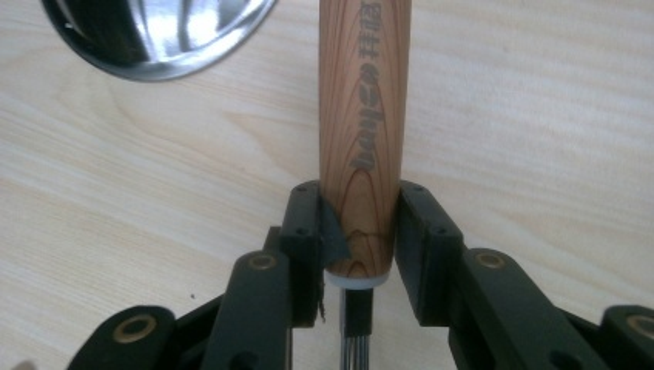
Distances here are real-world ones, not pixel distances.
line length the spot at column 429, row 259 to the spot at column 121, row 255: 16.9 centimetres
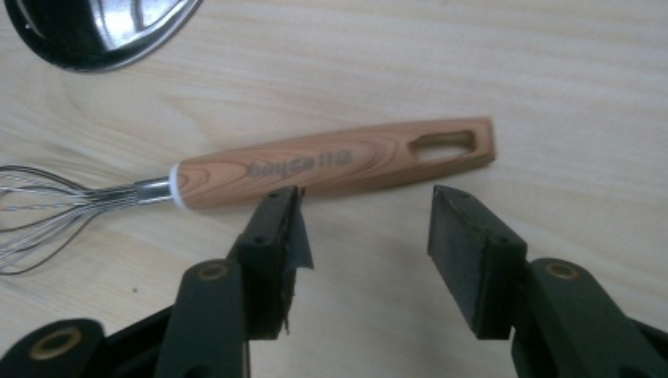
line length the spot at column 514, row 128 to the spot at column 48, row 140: 22.8 centimetres
